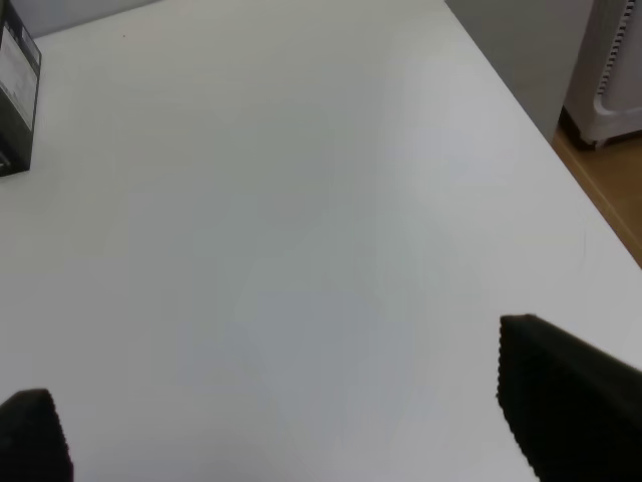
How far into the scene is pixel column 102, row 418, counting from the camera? ~31.8 cm.
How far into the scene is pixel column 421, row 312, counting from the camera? ~33.8 cm.
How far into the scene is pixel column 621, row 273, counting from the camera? ~34.2 cm.
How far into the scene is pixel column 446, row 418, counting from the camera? ~29.8 cm.
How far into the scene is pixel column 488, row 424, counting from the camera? ~29.4 cm.
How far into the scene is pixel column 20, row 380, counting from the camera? ~33.7 cm.
